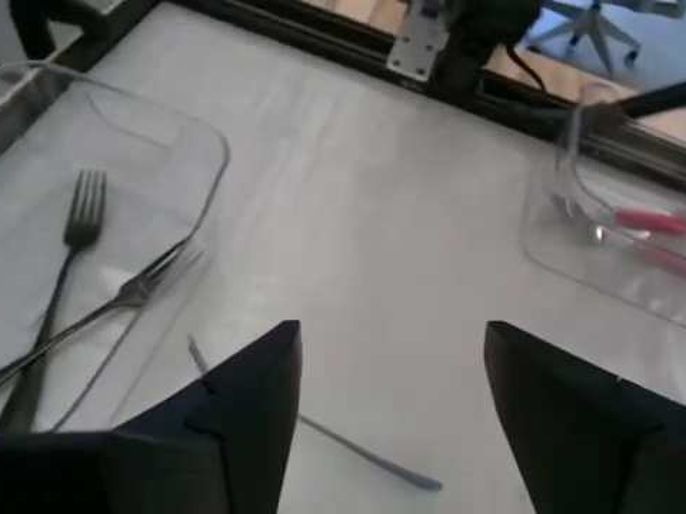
how far apart the surface at (x=642, y=156) and the surface at (x=639, y=263)
[a] 12.6 centimeters [b] 5.7 centimeters
Answer:
[a] 12.6 centimeters
Work out whether the surface at (x=375, y=236) or the surface at (x=373, y=346) is the more distant one.
[a] the surface at (x=375, y=236) [b] the surface at (x=373, y=346)
Answer:
[a] the surface at (x=375, y=236)
Let me know the depth of the surface at (x=610, y=234).
[a] 28.4 centimeters [b] 13.1 centimeters [c] 41.7 centimeters [d] 19.3 centimeters
Answer:
[c] 41.7 centimeters
Estimate the distance that separates the surface at (x=526, y=246) and the surface at (x=375, y=236).
[a] 8.4 centimeters [b] 13.9 centimeters
Answer:
[b] 13.9 centimeters
What is the true 3D distance from the surface at (x=610, y=234) to the surface at (x=373, y=346)?
[a] 41.0 centimeters [b] 117.9 centimeters [c] 69.6 centimeters [d] 24.2 centimeters
Answer:
[d] 24.2 centimeters
